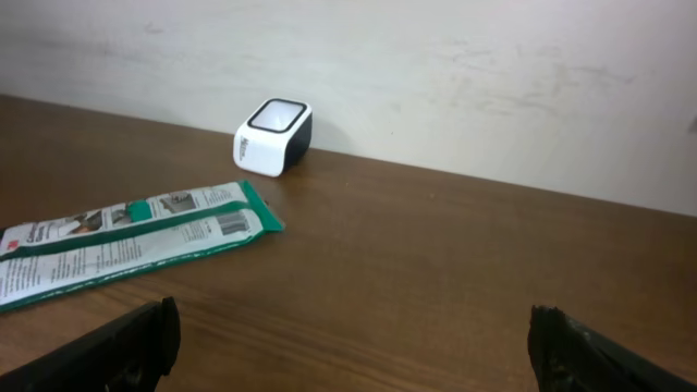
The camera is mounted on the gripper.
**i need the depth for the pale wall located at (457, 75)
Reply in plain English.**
It's 54.5 cm away.

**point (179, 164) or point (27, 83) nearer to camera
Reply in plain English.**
Should be point (179, 164).

